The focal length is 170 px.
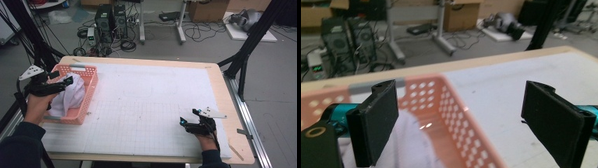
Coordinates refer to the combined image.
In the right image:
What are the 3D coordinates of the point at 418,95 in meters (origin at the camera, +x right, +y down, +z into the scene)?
(-0.055, 0.020, 0.294)

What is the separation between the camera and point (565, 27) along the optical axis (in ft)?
10.420

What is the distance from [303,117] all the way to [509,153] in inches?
12.03

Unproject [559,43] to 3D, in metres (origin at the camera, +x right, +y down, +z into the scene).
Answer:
(1.671, -0.625, 2.607)

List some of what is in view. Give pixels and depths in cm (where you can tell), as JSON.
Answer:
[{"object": "cloth", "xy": [409, 151]}, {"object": "basket wall", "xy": [450, 116], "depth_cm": 26.9}]

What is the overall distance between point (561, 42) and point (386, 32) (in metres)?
2.586

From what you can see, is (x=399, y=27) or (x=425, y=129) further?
(x=399, y=27)

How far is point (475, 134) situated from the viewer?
20.5 centimetres

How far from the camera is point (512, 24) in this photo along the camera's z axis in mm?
2441

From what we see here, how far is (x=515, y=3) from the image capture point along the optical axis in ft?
9.826

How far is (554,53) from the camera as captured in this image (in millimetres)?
663

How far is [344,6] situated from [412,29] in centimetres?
82.1

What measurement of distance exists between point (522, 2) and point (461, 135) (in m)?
3.456

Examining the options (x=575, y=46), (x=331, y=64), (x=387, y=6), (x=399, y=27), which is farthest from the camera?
(x=575, y=46)

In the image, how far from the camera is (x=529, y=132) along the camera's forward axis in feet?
1.038

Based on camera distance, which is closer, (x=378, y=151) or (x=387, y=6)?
(x=378, y=151)

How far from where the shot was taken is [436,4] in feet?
6.811

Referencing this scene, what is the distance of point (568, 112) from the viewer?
67 millimetres
